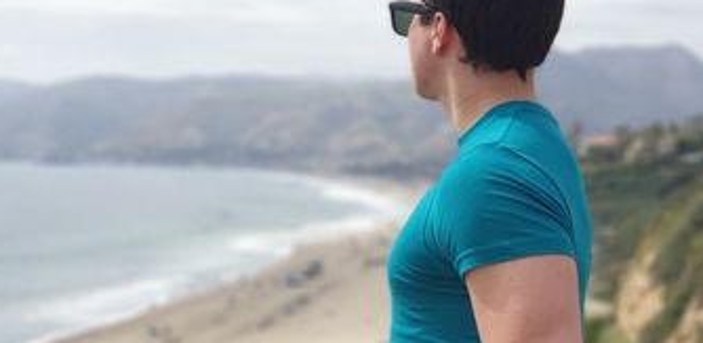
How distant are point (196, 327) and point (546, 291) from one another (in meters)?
42.9

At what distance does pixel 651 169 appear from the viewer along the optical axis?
5188 cm

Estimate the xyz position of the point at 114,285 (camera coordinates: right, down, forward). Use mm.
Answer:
(-10692, 5143, 56332)

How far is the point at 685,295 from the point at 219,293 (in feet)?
114

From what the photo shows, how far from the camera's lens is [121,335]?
42.2 meters

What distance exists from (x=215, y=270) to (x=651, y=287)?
40.7 metres

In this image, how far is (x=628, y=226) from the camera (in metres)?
36.0

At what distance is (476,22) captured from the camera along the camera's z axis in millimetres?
1704

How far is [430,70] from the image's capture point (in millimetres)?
1825

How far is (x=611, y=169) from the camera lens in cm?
5331

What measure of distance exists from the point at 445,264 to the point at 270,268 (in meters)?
60.5

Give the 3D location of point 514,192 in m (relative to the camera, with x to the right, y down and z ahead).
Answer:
(0.20, 0.03, 1.55)

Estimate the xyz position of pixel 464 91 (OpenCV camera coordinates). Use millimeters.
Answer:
(158, -113, 1796)

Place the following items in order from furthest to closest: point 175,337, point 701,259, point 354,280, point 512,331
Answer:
point 354,280 → point 175,337 → point 701,259 → point 512,331

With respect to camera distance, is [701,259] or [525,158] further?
[701,259]

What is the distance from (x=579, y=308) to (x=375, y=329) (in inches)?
1597

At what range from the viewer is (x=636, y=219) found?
37.0m

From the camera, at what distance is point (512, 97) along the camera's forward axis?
1.79 metres

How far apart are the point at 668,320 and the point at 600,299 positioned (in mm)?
12665

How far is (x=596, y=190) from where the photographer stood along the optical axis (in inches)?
1926

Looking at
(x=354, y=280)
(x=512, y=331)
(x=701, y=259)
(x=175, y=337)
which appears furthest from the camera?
(x=354, y=280)

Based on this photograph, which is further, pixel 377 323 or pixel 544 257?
pixel 377 323

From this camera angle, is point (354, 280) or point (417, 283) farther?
point (354, 280)
